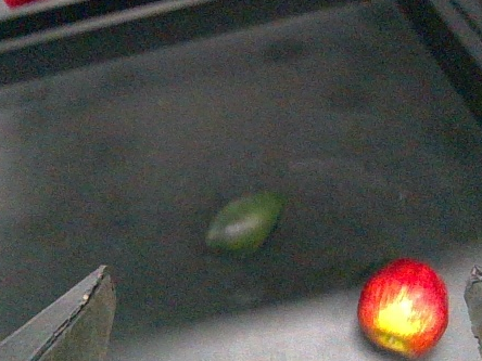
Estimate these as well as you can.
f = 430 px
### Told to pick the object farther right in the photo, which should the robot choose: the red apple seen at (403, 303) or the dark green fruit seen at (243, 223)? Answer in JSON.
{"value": "the red apple"}

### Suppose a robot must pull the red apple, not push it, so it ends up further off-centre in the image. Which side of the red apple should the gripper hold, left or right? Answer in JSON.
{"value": "right"}

